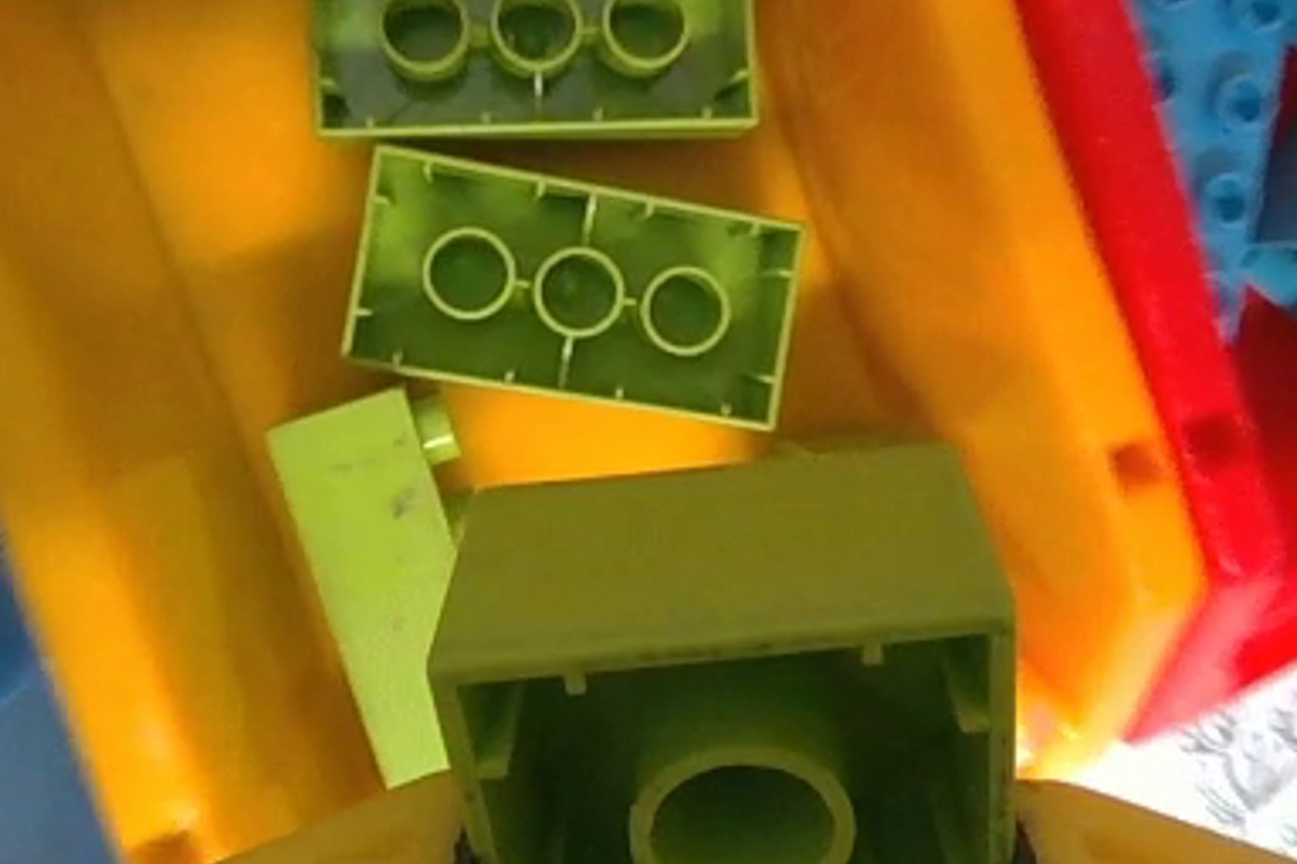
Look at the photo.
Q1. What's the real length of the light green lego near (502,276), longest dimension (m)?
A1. 0.063 m.

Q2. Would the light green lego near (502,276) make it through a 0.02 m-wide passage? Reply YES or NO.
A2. NO

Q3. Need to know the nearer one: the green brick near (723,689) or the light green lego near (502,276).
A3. The green brick, I think.

